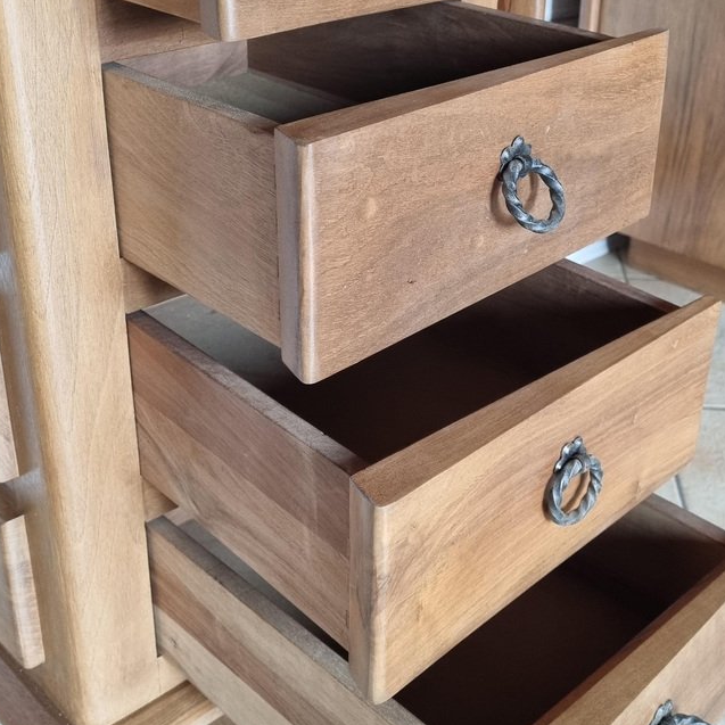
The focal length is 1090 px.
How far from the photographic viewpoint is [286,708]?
2.23 ft

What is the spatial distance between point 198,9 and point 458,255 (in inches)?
7.3

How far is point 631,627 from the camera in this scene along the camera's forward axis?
32.6 inches

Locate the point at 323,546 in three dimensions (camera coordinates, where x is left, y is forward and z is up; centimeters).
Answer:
(2, 58, -10)

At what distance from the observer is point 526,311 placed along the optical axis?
2.72ft

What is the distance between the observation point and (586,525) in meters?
0.69

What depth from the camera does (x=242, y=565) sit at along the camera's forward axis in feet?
2.79

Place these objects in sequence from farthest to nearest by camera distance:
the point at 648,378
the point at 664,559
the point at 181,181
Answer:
the point at 664,559, the point at 648,378, the point at 181,181

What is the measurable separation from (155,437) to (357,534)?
202mm

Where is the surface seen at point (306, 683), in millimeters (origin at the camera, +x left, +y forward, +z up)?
(32, 651, -187)

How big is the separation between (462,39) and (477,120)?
0.21 metres

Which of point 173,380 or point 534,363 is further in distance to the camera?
point 534,363

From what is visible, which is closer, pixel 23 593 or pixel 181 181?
pixel 181 181

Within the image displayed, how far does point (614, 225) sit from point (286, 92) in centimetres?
28

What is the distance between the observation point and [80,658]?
29.3 inches

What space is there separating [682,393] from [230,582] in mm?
321

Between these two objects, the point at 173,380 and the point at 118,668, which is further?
the point at 118,668

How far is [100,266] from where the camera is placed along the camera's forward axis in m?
0.63

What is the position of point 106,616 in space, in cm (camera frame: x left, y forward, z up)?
(17, 74, -17)

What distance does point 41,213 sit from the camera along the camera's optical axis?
1.94 ft

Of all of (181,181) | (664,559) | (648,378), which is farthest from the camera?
(664,559)

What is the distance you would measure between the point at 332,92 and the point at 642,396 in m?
0.34

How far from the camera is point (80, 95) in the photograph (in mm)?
583
